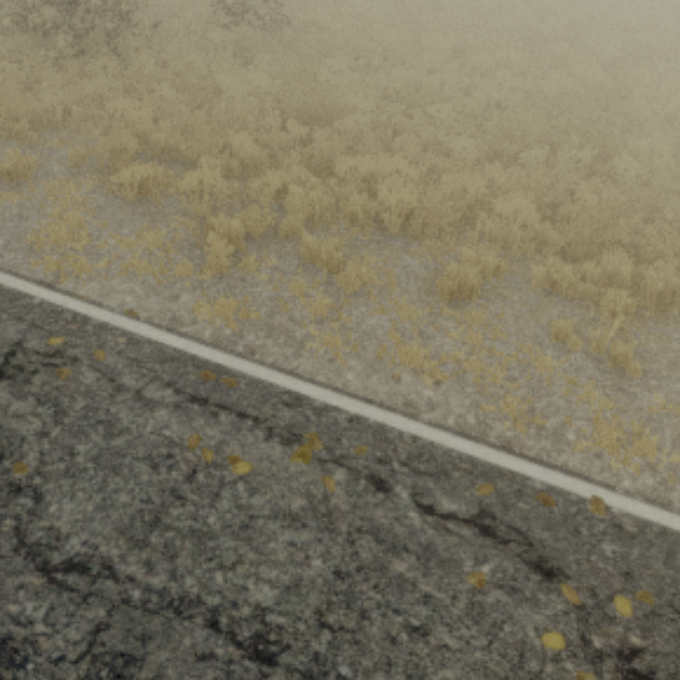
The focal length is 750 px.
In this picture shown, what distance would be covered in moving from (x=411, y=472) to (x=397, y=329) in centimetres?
201

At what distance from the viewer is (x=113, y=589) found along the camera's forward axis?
521 cm

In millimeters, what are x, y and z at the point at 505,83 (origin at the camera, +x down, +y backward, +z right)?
(-4742, -13342, 3027)

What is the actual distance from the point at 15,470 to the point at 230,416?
174cm

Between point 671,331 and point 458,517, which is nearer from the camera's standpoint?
point 458,517

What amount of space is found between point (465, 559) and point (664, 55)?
1431 cm

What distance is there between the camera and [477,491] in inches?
247

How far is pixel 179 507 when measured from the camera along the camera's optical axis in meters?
5.77

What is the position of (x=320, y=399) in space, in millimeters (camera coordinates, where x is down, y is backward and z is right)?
(476, -6869, -193)

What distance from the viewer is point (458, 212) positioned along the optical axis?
32.3ft

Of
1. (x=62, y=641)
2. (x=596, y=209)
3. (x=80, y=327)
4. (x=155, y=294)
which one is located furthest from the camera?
(x=596, y=209)

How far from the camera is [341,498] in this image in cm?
604

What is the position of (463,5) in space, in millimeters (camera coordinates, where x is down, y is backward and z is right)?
(-7911, -16809, 2920)

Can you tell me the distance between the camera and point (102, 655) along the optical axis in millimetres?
4892

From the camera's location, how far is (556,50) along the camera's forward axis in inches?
578

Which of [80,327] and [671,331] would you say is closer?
[80,327]

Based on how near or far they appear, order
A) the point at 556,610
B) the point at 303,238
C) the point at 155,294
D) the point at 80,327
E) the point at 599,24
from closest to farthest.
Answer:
the point at 556,610 < the point at 80,327 < the point at 155,294 < the point at 303,238 < the point at 599,24

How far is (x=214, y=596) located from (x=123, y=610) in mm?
586

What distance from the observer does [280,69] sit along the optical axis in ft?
42.7

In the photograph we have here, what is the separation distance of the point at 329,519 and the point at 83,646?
1.86 meters

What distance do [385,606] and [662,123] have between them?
10747 millimetres

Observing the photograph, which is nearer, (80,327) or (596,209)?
(80,327)

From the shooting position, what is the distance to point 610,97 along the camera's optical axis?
13096 mm
